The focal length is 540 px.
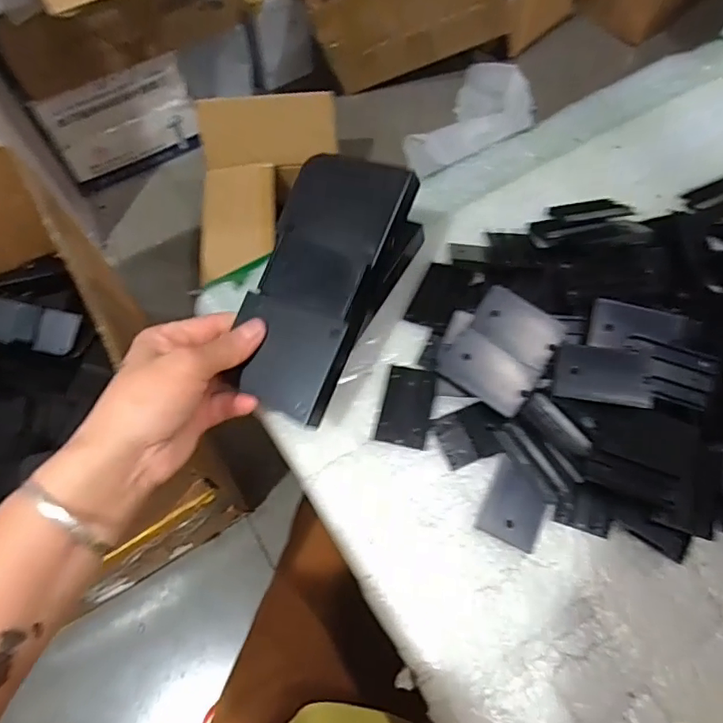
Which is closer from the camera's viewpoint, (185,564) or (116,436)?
(116,436)

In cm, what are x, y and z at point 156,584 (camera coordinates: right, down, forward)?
(-40.7, 44.3, 107.2)

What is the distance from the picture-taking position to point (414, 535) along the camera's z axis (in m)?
0.333

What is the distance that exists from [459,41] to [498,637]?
141.5 centimetres

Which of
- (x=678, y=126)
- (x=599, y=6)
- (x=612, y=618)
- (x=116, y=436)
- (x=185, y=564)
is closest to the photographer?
(x=116, y=436)

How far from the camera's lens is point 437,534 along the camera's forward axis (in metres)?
0.333

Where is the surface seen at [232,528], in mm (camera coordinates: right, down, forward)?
(-266, 343, 1113)

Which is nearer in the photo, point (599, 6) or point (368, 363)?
point (368, 363)

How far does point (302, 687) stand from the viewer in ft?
1.506

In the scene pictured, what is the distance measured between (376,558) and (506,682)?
0.320 feet

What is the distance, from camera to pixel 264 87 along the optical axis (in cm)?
151.1

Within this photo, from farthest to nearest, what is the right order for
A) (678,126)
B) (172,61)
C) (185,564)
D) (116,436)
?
(172,61), (185,564), (678,126), (116,436)

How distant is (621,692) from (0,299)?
104.1cm

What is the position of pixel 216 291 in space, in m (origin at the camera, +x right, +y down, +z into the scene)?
(-0.108, -0.052, 0.401)

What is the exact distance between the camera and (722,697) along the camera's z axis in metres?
0.301

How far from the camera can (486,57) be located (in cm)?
151.3

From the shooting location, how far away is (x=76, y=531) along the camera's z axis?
263 millimetres

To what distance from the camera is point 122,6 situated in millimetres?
1070

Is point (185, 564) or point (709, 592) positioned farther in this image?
point (185, 564)

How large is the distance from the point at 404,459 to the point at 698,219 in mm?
298

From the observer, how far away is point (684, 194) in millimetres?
431

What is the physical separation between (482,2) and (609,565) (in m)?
1.407

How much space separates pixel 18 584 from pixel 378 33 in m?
1.432
